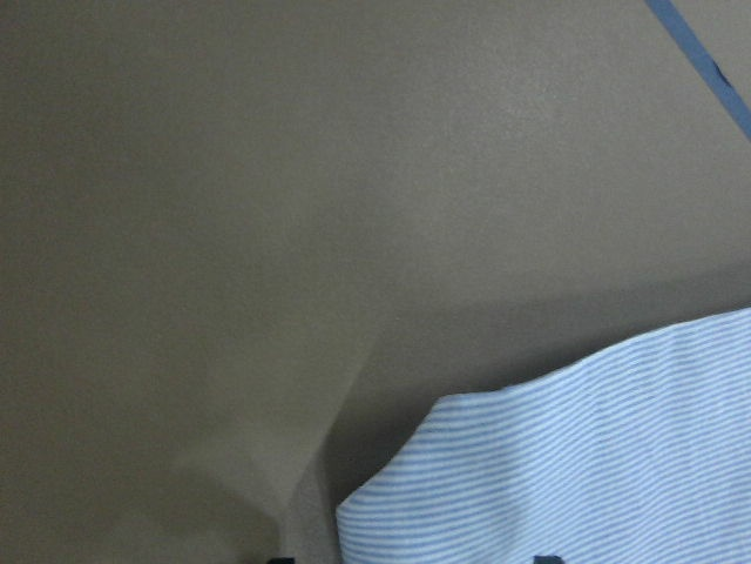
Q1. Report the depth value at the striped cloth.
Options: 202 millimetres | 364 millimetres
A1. 202 millimetres

